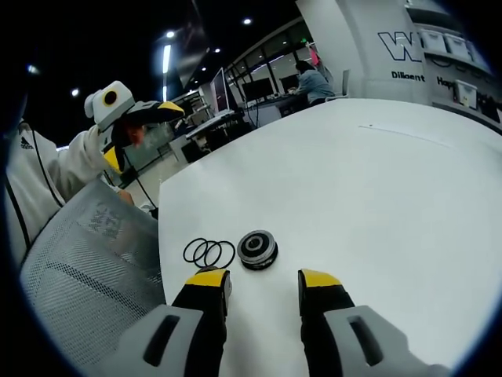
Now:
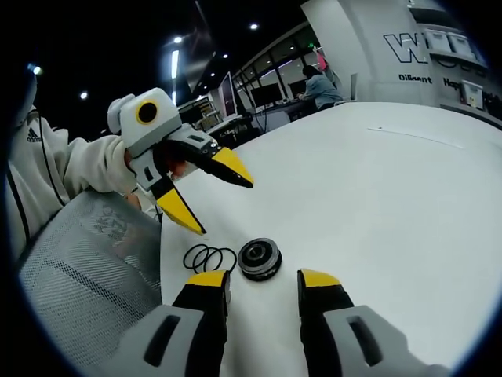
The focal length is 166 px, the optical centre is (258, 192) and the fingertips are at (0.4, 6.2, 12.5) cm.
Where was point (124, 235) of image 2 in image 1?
[118, 233]
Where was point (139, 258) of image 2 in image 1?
[136, 255]
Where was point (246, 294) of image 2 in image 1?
[245, 283]
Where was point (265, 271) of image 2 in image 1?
[263, 261]
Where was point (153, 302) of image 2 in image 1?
[154, 297]
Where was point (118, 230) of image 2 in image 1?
[112, 228]
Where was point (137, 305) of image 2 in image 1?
[139, 301]
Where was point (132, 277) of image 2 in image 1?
[132, 274]
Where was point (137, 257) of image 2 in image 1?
[134, 254]
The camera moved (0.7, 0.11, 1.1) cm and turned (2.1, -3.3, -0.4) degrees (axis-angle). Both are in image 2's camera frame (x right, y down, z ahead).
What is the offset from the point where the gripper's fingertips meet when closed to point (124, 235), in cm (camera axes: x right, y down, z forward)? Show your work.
Same point in image 1: (118, 233)
Lens distortion: too large to triangulate
Depth by eye ≈ 21.8 cm
Right of the camera ≈ -24.0 cm
Down from the camera ≈ 7.6 cm
Offset = (right, down, depth) − fingertips = (-24.0, 7.6, 21.8) − (0.4, 6.2, 12.5) = (-24.4, 1.4, 9.3) cm
If I closed now, would that point be between the fingertips? no
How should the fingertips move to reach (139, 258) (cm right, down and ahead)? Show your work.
Same point in image 1: (136, 255)
Lens distortion: too large to triangulate
Depth by eye ≈ 21.2 cm
Right of the camera ≈ -20.3 cm
Down from the camera ≈ 11.2 cm
Offset = (right, down, depth) − fingertips = (-20.3, 11.2, 21.2) − (0.4, 6.2, 12.5) = (-20.7, 5.0, 8.7) cm
If I closed now, would that point be between the fingertips? no
